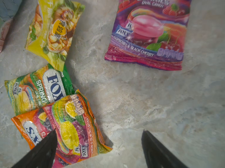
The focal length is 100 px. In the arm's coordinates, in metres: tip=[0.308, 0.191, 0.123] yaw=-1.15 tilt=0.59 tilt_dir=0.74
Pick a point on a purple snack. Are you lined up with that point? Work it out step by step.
Purple snack: at (148, 31)
Where the gripper would land: (110, 110)
Offset right in the picture ~ 0.069 m
Offset up in the picture ~ 0.130 m
Picture right, in the arm's axes = (cos(yaw), sin(yaw)) = (cos(-1.15), sin(-1.15)) = (0.408, -0.913)
Picture up, in the arm's axes = (-sin(yaw), cos(yaw)) = (0.913, 0.408)
Move = offset right * picture right + offset up * picture up = 0.069 * (0.408, -0.913) + 0.130 * (0.913, 0.408) = (0.147, -0.010) m
New position = tip + move = (0.308, 0.191) + (0.147, -0.010) = (0.455, 0.181) m
Length of the move = sqrt(0.147**2 + (-0.010)**2) = 0.147 m
Lined up (within 0.02 m)? 0.147 >= 0.02, so no
